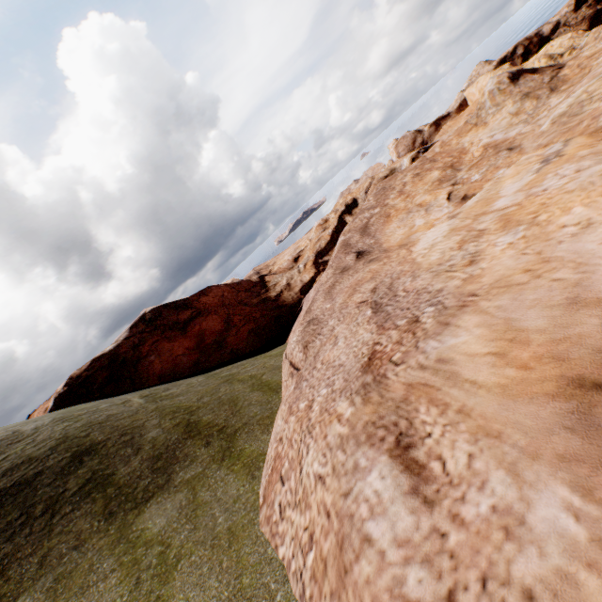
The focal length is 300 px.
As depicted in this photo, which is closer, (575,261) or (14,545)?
(575,261)

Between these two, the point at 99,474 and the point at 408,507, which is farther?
the point at 99,474

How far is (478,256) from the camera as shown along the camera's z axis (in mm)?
8562

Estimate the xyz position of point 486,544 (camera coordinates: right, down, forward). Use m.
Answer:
(1.92, 2.51, 3.11)

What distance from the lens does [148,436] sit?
11.9m

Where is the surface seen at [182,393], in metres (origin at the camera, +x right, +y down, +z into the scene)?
(-6.36, 4.95, 16.09)

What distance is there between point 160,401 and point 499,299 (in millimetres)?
15665

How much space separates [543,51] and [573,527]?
202 feet

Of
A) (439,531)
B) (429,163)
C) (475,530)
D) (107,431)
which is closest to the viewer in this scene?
(475,530)

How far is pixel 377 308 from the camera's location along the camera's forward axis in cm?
980

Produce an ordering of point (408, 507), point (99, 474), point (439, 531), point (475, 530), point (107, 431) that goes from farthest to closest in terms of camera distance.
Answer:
point (107, 431)
point (99, 474)
point (408, 507)
point (439, 531)
point (475, 530)

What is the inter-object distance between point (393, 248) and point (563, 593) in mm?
15300

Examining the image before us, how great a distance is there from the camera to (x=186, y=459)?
405 inches

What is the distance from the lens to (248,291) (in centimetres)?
3441

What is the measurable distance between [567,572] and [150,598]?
7.46 m

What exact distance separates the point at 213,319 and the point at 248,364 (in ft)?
30.7

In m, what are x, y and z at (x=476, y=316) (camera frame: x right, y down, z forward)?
(3.75, 0.33, 6.44)

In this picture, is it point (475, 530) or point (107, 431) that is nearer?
point (475, 530)

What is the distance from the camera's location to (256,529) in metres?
6.64

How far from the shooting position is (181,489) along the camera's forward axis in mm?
9109

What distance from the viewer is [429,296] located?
27.5 ft

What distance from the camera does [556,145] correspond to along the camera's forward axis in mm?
10055

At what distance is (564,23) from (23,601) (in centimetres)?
8209
